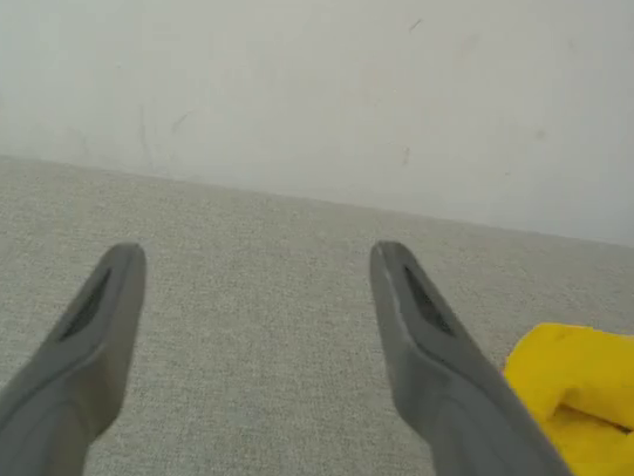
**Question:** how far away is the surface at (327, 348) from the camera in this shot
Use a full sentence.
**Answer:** The camera is separated from the surface at (327, 348) by 11.5 inches.

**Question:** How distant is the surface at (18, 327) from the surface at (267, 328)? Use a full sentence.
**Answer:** From the surface at (267, 328) to the surface at (18, 327) it is 4.6 inches.

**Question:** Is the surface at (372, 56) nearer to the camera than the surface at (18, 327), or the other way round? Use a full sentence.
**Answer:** Of the surface at (18, 327) and the surface at (372, 56), the shallower in depth is the surface at (18, 327).

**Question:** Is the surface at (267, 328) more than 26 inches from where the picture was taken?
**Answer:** no

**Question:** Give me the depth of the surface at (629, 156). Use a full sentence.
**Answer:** The camera sees the surface at (629, 156) at a depth of 23.8 inches.

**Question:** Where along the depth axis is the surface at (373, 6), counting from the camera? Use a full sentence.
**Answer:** From the lens, the surface at (373, 6) is about 19.8 inches away.

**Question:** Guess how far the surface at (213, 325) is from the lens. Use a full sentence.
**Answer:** The surface at (213, 325) sits 11.5 inches from the camera.

